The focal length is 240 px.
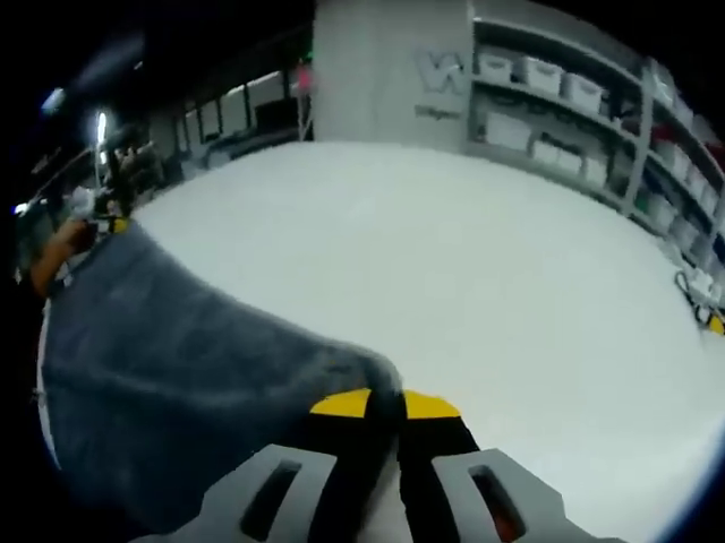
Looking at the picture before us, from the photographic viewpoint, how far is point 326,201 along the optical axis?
0.323 meters

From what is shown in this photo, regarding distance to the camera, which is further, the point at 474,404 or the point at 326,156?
the point at 326,156

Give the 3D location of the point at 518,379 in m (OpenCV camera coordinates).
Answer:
(0.089, 0.061, 0.125)

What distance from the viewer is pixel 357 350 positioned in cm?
14.1

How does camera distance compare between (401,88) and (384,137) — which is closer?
(401,88)

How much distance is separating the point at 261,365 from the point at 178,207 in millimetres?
485

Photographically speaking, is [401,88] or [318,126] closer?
[401,88]

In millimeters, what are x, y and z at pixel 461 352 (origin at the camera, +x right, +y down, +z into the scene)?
(54, 45, 143)

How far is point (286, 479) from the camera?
0.060 metres

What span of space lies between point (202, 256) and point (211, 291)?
0.079 meters

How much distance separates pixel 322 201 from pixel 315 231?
89 mm

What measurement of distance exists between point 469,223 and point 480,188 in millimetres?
182

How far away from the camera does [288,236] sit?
0.247 m

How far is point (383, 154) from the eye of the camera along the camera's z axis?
612 millimetres

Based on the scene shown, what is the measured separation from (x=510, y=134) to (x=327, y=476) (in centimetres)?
216.2

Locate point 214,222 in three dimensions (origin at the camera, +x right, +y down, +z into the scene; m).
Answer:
(-0.240, -0.090, 0.288)

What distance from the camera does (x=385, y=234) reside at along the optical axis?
251 millimetres

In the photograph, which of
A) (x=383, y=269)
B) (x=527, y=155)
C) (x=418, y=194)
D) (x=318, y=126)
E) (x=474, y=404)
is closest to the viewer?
(x=474, y=404)

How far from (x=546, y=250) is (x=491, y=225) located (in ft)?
0.264

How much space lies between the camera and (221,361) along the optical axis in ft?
0.406

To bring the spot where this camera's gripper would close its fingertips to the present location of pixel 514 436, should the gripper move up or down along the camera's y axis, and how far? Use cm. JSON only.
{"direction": "down", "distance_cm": 3.0}

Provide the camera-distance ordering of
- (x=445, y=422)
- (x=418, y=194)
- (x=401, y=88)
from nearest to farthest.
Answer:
(x=445, y=422)
(x=418, y=194)
(x=401, y=88)

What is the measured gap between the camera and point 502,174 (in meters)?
0.528

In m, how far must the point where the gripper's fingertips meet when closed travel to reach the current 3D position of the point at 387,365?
0.010

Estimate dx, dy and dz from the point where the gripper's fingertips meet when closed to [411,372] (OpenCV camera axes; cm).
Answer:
(0.9, -0.3, 0.5)

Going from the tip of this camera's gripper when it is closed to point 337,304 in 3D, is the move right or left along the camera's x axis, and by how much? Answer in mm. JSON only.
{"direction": "left", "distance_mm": 41}

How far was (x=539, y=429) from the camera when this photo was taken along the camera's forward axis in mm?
97
